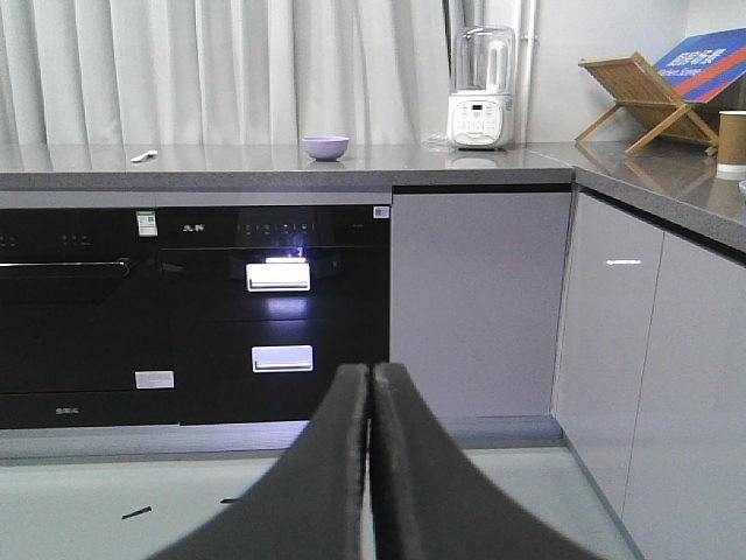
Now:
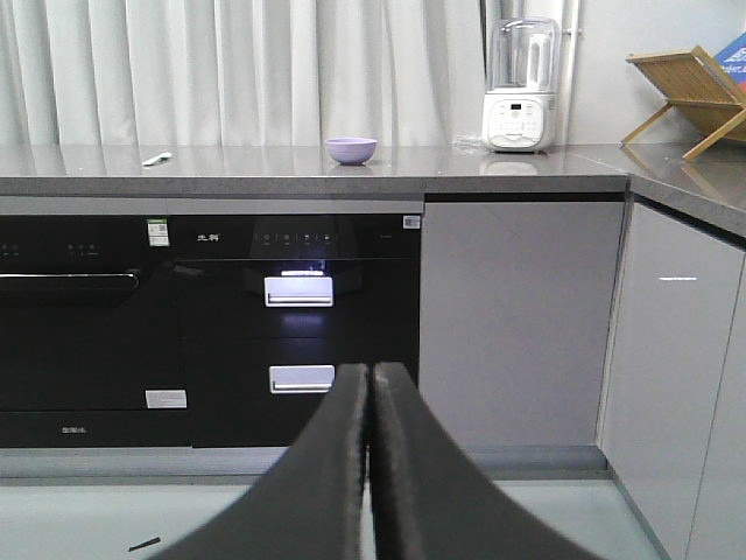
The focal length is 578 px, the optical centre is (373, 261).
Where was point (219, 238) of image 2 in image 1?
[204, 228]
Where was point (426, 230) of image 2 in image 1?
[394, 219]
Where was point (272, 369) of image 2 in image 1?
[254, 349]
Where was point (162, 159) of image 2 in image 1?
[148, 156]
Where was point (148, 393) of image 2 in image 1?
[138, 375]
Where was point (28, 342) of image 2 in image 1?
[24, 327]
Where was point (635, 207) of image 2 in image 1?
[581, 197]
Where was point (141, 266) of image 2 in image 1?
[131, 255]
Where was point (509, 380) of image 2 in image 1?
[472, 357]
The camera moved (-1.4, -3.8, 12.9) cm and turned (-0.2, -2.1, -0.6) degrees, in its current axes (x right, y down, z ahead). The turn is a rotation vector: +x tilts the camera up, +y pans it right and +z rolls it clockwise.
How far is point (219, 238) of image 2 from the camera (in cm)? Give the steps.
Same point in image 1: (204, 228)
Lens distortion: small
Corrected for the turn = (204, 228) rotated by (0.2, 2.1, 0.6) degrees = (227, 225)
Shift in y = 225 - 238 = -13 px
Pixels from centre = 225 - 261 = -36 px
Depth = (focal length * move down - pixels from centre * move ahead) / shift = (578 * (-3.8) - (-36) * 12.9) / (-13) = (-2196.4 - (-464.4)) / (-13) = -1732 / (-13) = 133.2 cm
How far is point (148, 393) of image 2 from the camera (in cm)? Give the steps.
Same point in image 1: (138, 375)
Lens distortion: small
Corrected for the turn = (138, 375) rotated by (0.2, 2.1, 0.6) degrees = (161, 369)
Shift in y = 369 - 393 = -24 px
Pixels from centre = 369 - 261 = 108 px
Depth = (focal length * move down - pixels from centre * move ahead) / shift = (578 * (-3.8) - 108 * 12.9) / (-24) = (-2196.4 - 1393.2) / (-24) = -3589.6 / (-24) = 149.6 cm
